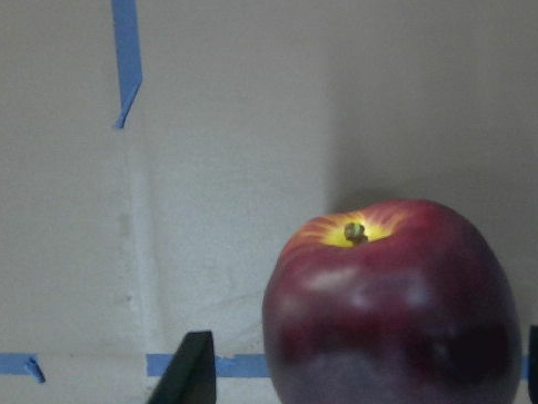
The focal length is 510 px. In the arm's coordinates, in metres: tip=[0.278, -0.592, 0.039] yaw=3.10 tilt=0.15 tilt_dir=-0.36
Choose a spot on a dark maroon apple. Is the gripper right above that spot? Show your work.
Dark maroon apple: pixel (390, 323)
Going straight down, the gripper lands at: (369, 343)
Error right in the image ≈ 0.008 m
Error up in the image ≈ 0.010 m
Image right, in the arm's axes = (cos(yaw), sin(yaw)) = (cos(3.10), sin(3.10)) = (-0.999, 0.042)
Image up, in the arm's axes = (-sin(yaw), cos(yaw)) = (-0.042, -0.999)
Move = error right · image right + error up · image up = 0.008 · (-0.999, 0.042) + 0.010 · (-0.042, -0.999) = (-0.008, -0.010) m
Target = tip + move = (0.278, -0.592) + (-0.008, -0.010) = (0.270, -0.602) m
Length of the move = √((-0.008)² + (-0.010)²) = 0.013 m
Lined up (within 0.02 m)? 0.013 < 0.02, so yes
